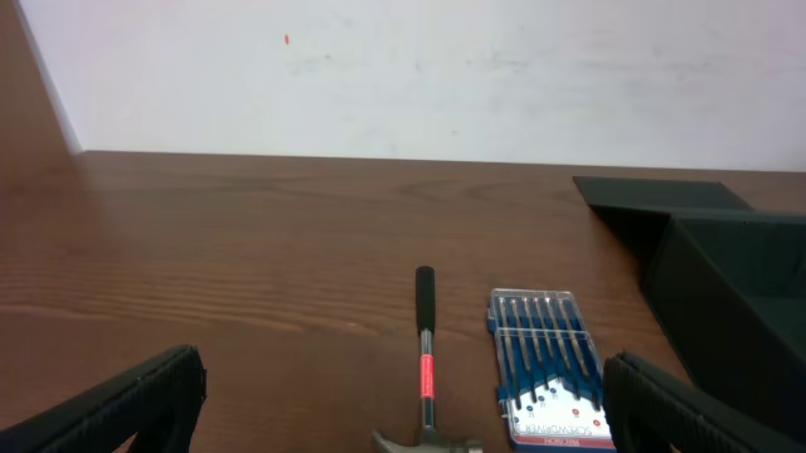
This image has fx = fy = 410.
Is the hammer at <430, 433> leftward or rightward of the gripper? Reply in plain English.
Relative to my fingers, the hammer at <430, 433> is on my right.
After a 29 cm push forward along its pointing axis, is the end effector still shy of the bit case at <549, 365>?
no
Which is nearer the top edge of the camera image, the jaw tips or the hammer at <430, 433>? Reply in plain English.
The jaw tips are closer to the top edge than the hammer at <430, 433>.
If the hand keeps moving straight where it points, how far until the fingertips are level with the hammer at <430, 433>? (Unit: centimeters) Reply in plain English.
The remaining forward travel before the fingers are even with the hammer at <430, 433> is 9.2 cm.
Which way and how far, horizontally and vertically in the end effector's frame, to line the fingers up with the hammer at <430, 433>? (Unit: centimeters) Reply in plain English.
To center the hammer at <430, 433> on the tool axis, the gripper moves 1.5 cm right and 14.4 cm down.
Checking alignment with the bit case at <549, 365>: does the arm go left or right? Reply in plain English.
Measured against the claw, the bit case at <549, 365> lies right.
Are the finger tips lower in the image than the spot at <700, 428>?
No.
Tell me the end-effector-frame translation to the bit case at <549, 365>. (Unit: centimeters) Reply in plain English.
In the end effector's frame, the offset from the fingertips to the bit case at <549, 365> is 10.2 cm right, 14.2 cm down and 14.5 cm forward.
